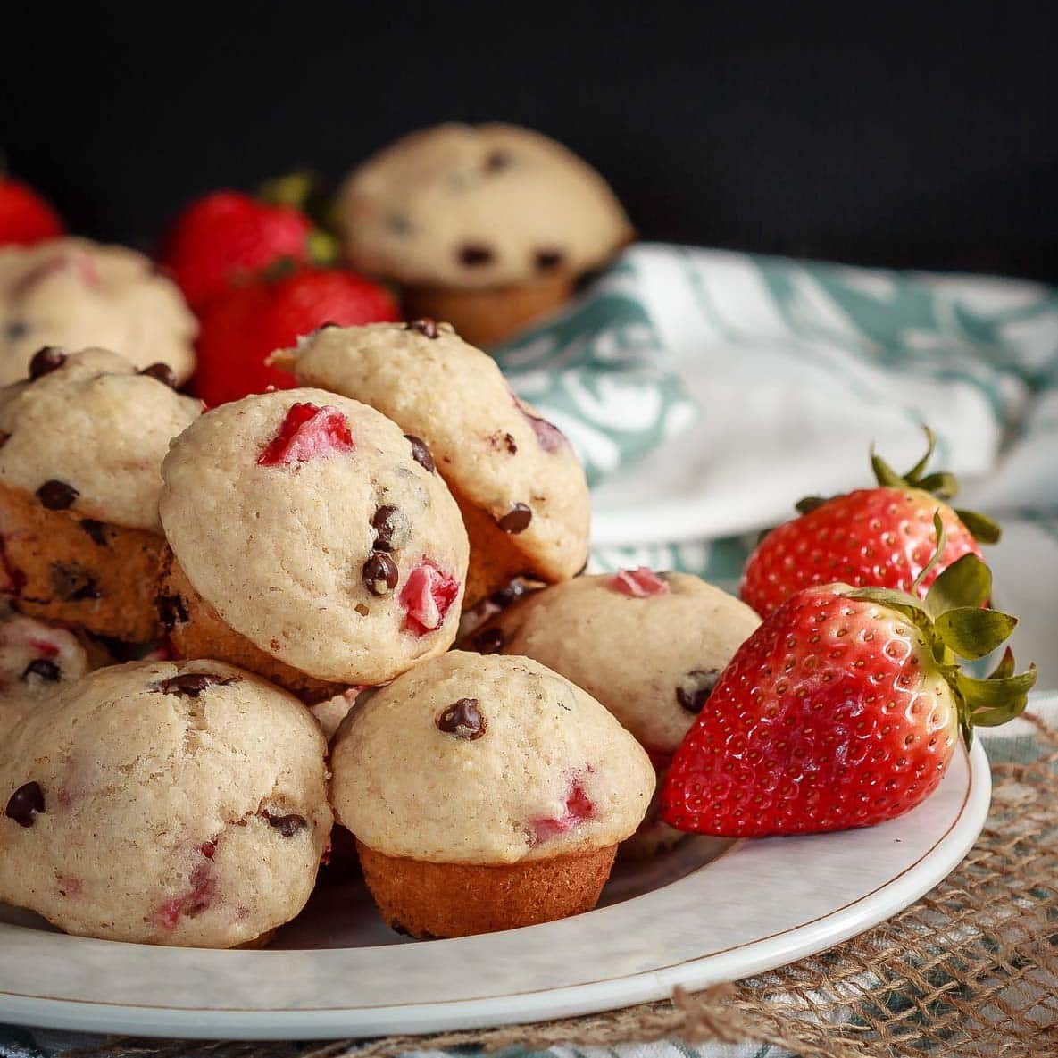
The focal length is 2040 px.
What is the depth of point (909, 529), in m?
0.30
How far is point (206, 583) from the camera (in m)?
0.25
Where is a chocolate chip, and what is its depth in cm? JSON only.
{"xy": [193, 684], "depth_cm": 25.6}
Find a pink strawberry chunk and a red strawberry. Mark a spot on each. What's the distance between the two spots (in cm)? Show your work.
Pink strawberry chunk: pixel (308, 436), depth: about 25.6 cm
Red strawberry: pixel (842, 710), depth: about 26.2 cm
Gap in the image plane: about 7.7 cm
Depth gap = 26.2 - 25.6 = 0.6 cm
Straight-line distance = sqrt(gap in the image plane^2 + depth gap^2) = sqrt(7.7^2 + 0.6^2) = 7.7 cm
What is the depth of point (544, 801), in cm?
25.1
